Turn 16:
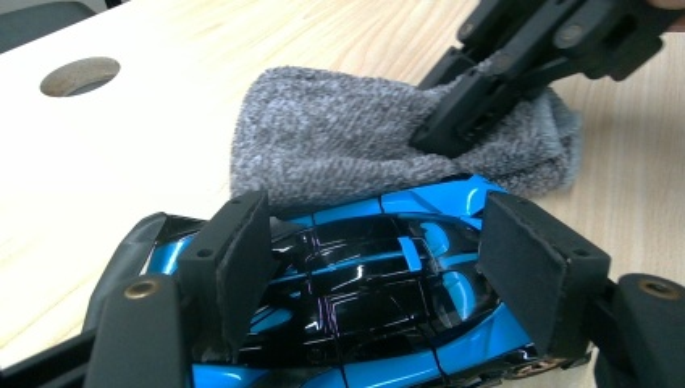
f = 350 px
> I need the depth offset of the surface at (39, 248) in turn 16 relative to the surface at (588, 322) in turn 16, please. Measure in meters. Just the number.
0.086
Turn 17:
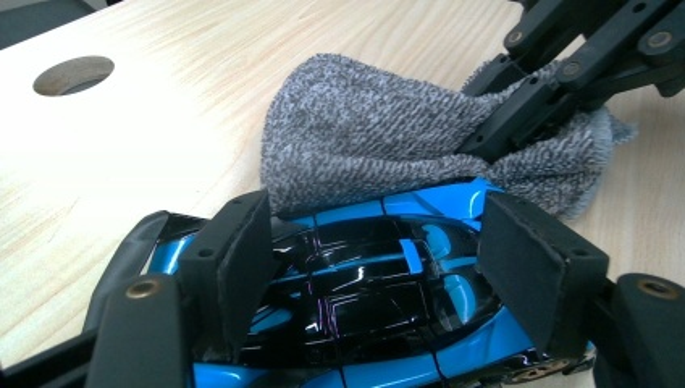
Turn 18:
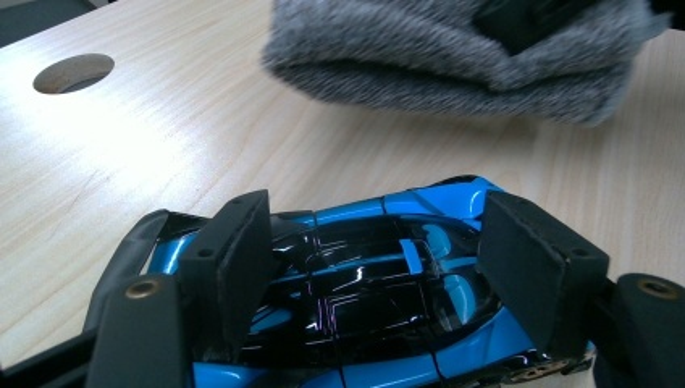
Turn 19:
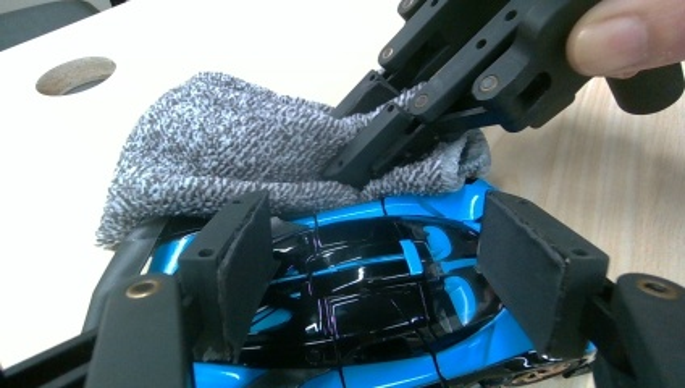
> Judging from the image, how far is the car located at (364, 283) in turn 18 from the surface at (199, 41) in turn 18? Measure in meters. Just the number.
0.247
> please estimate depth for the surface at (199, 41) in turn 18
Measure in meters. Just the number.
0.260
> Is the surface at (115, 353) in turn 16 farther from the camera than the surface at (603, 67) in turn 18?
nope
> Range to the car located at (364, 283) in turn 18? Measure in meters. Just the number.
0.087
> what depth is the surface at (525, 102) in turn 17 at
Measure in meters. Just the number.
0.126
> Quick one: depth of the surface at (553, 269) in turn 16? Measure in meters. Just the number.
0.065
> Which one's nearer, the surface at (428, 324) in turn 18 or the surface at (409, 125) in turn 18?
surface at (428, 324) in turn 18
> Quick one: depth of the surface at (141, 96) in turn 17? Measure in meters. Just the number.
0.218
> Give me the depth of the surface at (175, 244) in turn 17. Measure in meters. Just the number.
0.099
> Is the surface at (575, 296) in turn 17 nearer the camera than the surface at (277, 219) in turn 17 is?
yep
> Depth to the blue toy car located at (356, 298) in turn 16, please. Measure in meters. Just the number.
0.084
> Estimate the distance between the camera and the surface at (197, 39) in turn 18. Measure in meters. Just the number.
0.261
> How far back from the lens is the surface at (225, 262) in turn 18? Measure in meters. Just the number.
0.066
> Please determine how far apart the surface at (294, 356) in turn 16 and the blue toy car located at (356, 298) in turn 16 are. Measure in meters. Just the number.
0.019
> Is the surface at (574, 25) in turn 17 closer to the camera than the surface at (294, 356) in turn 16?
nope
